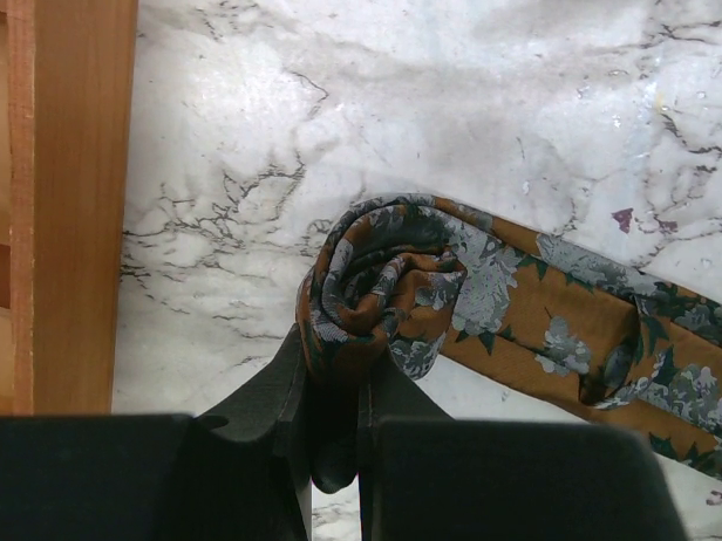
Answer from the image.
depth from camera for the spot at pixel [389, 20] 15.4 centimetres
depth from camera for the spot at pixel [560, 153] 16.4 centimetres
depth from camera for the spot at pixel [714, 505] 20.2 centimetres
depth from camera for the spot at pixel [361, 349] 10.9 centimetres
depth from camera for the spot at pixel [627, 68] 15.5 centimetres
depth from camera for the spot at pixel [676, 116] 15.9 centimetres
